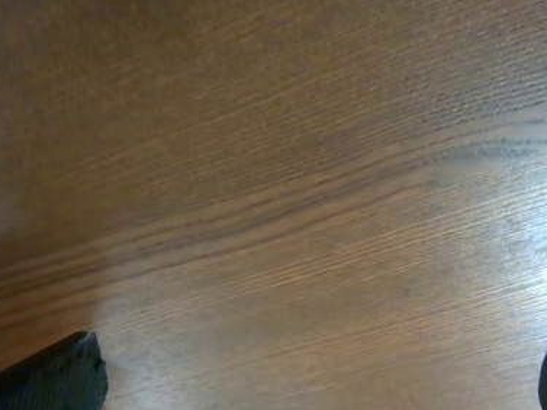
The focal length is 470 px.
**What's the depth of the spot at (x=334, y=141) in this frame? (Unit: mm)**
Around 228 mm

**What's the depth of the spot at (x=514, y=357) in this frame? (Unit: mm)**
Around 263 mm

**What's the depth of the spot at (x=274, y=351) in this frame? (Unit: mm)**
Around 284 mm

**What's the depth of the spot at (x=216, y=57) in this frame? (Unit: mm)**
Around 220 mm

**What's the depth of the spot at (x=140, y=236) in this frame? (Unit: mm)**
Around 265 mm

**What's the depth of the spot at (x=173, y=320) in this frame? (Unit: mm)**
Around 285 mm

